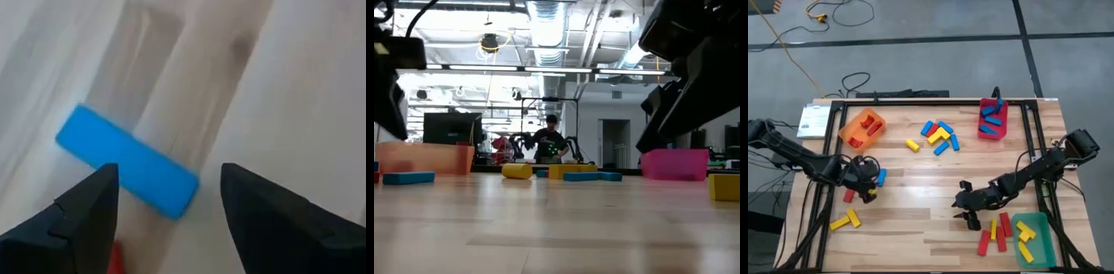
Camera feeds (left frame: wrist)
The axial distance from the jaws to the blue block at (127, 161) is 4.5 cm.
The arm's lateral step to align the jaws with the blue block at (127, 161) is 1.6 cm to the left.
